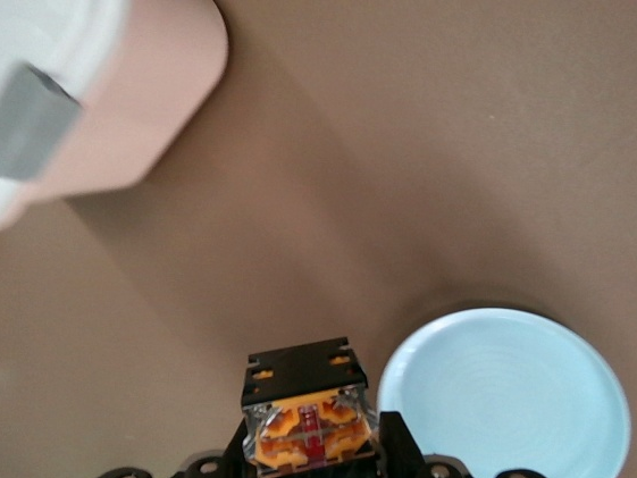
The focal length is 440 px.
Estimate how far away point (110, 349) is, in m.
0.471
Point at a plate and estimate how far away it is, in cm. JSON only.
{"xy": [501, 391], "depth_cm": 34.8}
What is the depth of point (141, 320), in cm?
44.9
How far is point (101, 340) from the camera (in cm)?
47.2
